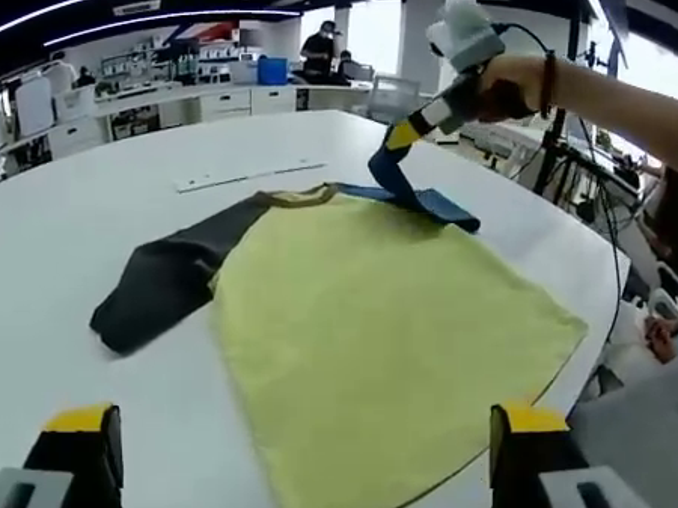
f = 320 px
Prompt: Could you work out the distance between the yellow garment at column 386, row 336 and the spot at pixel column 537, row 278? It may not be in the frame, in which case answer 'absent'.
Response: 25.8 centimeters

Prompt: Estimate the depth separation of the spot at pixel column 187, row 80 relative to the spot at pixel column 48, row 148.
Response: 307.8 centimeters

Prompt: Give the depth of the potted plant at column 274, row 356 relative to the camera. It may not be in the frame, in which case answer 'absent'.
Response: absent

